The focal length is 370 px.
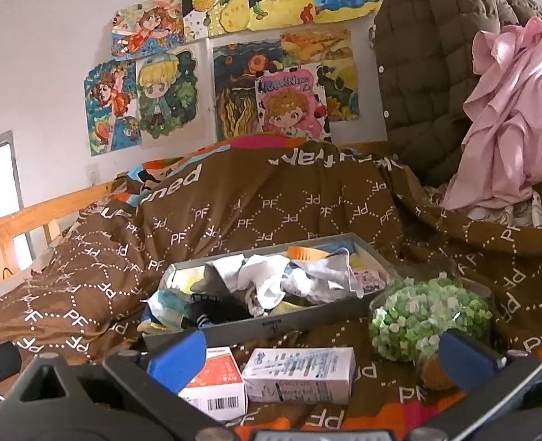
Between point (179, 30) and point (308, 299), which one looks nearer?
point (308, 299)

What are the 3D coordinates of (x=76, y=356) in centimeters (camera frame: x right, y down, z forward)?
(-26.6, 17.3, 41.3)

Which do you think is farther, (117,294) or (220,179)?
(220,179)

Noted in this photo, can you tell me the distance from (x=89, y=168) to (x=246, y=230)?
997 millimetres

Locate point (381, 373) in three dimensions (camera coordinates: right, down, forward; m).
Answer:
(0.110, 0.156, 0.337)

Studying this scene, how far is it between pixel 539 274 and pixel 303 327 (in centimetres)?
29.6

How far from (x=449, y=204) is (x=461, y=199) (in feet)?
0.09

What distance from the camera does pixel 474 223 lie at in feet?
1.60

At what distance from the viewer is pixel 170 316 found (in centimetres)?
48.0

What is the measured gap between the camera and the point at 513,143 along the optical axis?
50.8 centimetres

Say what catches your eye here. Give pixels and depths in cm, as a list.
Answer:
- grey tray (268, 327): 43.6 cm
- brown quilted jacket (431, 64): 82.4 cm

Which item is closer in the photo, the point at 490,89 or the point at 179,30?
the point at 490,89

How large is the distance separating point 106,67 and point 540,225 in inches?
60.63

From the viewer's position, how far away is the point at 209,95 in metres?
1.31

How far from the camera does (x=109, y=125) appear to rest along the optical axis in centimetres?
136.2

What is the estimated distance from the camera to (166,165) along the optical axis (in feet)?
4.14

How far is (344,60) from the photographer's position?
1243mm

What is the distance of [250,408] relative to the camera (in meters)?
0.33
